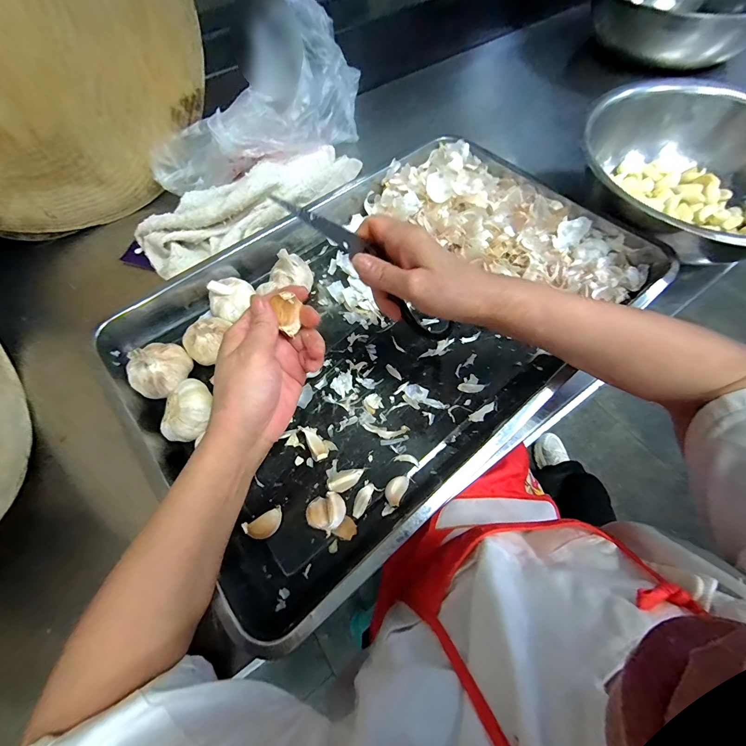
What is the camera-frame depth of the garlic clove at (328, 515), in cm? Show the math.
Edge pixels: (328, 492), (328, 535)
True size parallel to the image plane ≈ 4.1 cm
Size in pixels = 535 - 492 = 43 px
Focal length ≈ 330 px
Distance from the camera = focal length × true size / size in pixels = 330 × 4.1 / 43 = 31.5 cm
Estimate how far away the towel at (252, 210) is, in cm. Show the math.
Edge pixels: (152, 268), (359, 160)
True size parallel to the image plane ≈ 34.0 cm
Size in pixels = √((359 - 152)² + (268 - 160)²) = 233 px
Distance from the camera = focal length × true size / size in pixels = 330 × 34.0 / 233 = 48.2 cm
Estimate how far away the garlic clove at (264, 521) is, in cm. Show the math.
Edge pixels: (243, 531), (281, 512)
True size parallel to the image plane ≈ 4.1 cm
Size in pixels = √((281 - 243)² + (531 - 512)²) = 42 px
Distance from the camera = focal length × true size / size in pixels = 330 × 4.1 / 42 = 32.2 cm
